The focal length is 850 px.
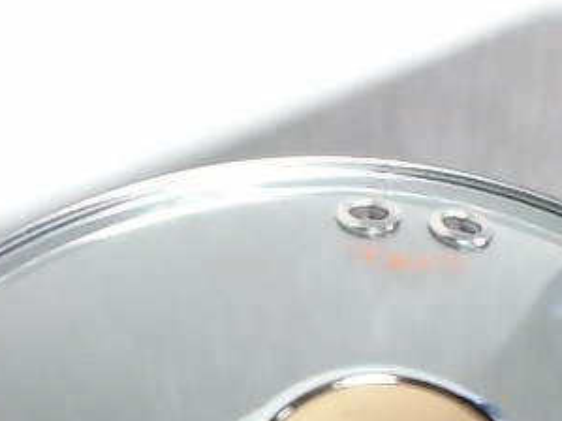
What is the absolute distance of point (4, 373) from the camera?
190mm

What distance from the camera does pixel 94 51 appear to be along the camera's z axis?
70.0 cm

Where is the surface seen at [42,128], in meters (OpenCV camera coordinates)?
(-0.185, -0.062, 0.710)

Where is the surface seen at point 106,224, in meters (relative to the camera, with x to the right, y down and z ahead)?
(-0.042, 0.004, 0.213)

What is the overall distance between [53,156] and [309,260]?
0.558 m

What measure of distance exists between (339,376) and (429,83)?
78.8 centimetres

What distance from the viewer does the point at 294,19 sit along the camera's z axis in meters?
0.808

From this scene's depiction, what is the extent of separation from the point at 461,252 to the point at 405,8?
0.722 m

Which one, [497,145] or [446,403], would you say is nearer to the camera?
[446,403]

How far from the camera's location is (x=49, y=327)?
197 millimetres

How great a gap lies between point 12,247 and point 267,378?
67 mm

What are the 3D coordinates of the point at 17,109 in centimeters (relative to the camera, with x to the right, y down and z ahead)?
(-19.6, -7.4, 68.8)

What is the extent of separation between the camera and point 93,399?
0.620 feet

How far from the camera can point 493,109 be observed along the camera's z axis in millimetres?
832

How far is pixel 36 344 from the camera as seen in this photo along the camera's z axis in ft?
0.638

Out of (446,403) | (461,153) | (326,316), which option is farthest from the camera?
(461,153)

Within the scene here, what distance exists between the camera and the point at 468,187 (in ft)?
0.725

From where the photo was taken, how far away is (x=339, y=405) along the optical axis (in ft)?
0.355

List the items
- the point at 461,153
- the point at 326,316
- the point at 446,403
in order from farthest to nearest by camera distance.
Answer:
the point at 461,153
the point at 326,316
the point at 446,403

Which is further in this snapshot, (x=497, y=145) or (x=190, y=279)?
(x=497, y=145)

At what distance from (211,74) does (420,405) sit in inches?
27.39

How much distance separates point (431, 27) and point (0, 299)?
2.613ft

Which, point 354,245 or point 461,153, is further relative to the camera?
point 461,153
